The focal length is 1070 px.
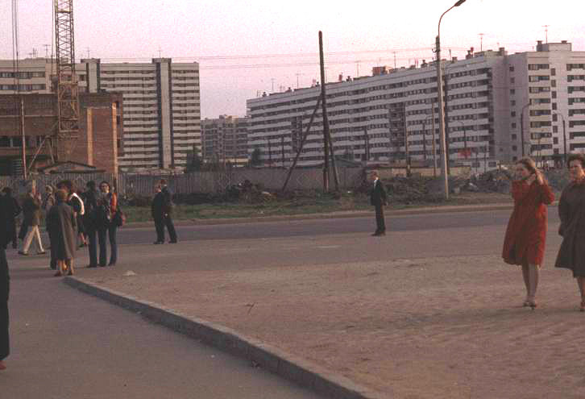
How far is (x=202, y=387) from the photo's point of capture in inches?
345

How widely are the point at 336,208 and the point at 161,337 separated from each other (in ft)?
138

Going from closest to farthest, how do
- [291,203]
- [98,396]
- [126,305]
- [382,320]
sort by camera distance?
[98,396] → [382,320] → [126,305] → [291,203]

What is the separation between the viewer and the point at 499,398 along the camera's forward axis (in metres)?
7.40

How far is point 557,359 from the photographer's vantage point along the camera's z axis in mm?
8885

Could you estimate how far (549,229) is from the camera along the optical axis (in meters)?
32.0

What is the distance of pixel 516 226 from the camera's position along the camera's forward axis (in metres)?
12.7

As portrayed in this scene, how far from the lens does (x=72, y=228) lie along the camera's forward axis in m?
21.8

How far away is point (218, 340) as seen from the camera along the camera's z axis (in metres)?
11.2

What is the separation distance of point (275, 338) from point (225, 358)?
2.35 feet

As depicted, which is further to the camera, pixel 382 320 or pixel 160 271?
pixel 160 271

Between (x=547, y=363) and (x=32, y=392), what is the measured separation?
415 cm

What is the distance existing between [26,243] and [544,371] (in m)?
22.8

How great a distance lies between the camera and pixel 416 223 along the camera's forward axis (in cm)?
3839

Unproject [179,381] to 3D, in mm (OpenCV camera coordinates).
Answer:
(-932, 1508, 9086)

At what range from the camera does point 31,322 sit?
45.8 ft

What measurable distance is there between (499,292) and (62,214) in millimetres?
9882

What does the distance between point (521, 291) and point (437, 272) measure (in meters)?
3.74

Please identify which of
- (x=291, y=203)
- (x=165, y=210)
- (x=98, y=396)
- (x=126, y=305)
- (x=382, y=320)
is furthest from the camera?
(x=291, y=203)

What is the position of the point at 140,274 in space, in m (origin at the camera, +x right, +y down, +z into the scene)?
(-2.83, 1.40, 20.51)

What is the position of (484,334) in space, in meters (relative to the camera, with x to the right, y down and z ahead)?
(1.89, 1.33, 10.54)

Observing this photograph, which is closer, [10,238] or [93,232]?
[10,238]

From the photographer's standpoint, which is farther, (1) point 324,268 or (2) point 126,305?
(1) point 324,268
